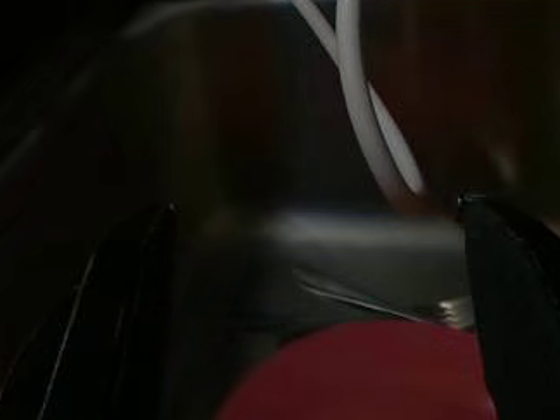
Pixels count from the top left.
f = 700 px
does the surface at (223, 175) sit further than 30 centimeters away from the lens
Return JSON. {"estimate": true}
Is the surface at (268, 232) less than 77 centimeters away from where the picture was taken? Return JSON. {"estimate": true}
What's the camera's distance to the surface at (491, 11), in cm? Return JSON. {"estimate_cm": 37}
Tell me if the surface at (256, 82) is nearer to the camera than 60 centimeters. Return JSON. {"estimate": true}
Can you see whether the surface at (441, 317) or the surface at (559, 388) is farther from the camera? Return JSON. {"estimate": "surface at (441, 317)"}
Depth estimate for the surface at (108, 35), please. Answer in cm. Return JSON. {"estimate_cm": 39}
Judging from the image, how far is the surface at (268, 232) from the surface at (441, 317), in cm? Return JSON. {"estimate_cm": 12}
